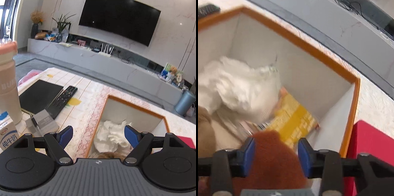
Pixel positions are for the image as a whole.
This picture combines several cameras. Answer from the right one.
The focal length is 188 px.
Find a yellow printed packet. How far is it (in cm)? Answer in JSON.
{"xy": [293, 121], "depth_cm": 24.6}
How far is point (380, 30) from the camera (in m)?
1.441
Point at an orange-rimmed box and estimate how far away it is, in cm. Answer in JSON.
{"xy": [294, 54], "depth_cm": 26.3}
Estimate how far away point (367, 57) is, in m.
1.464
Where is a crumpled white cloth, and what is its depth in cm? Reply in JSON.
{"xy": [240, 86], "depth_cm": 23.3}
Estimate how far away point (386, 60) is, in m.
1.393
